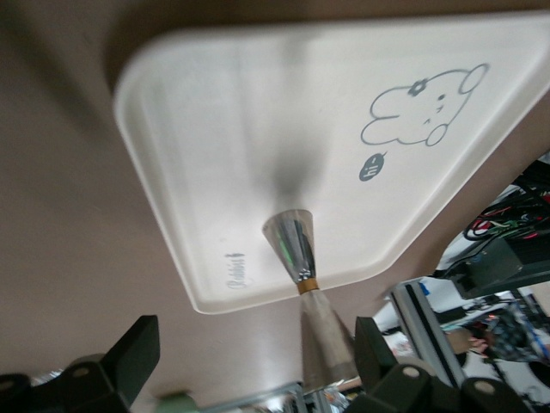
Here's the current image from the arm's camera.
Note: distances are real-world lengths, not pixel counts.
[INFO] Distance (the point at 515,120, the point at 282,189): 15.0 centimeters
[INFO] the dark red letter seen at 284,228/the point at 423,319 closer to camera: not in view
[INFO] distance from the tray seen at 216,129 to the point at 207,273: 16.7 centimeters
